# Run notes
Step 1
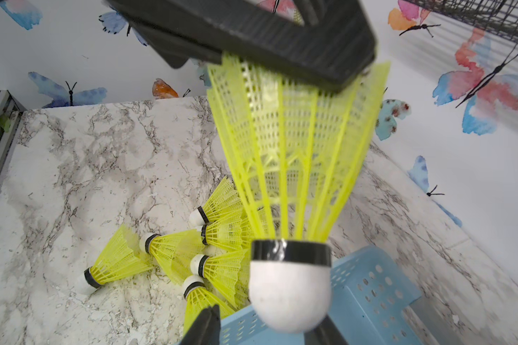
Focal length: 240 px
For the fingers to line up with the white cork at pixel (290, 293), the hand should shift nine millimetres to the right.
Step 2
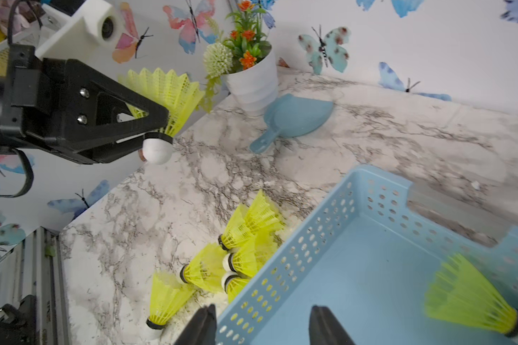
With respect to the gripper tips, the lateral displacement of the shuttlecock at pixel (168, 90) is seventy-nine millimetres to the left.
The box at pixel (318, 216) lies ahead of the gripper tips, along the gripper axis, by one hundred seventy-seven millimetres.
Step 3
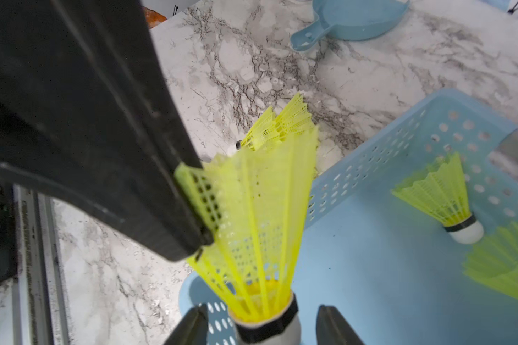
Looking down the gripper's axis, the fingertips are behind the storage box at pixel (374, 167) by one hundred seventy-five millimetres.
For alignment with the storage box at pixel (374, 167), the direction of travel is right.
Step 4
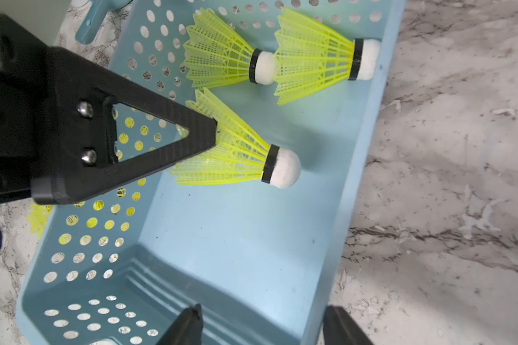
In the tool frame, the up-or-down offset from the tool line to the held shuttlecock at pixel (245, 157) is thirty-six millimetres up.
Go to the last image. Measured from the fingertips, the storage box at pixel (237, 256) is one hundred nine millimetres away.
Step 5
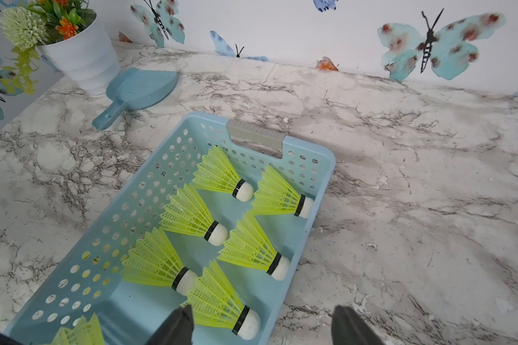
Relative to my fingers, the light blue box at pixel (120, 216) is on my left.
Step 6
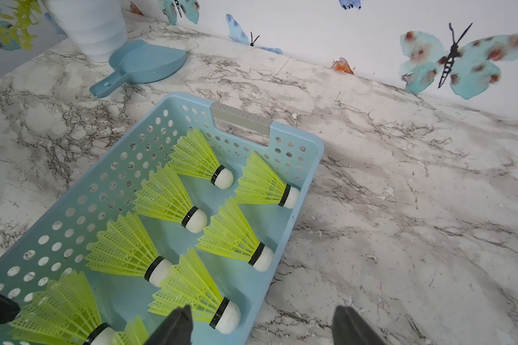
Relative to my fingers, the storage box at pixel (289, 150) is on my right.
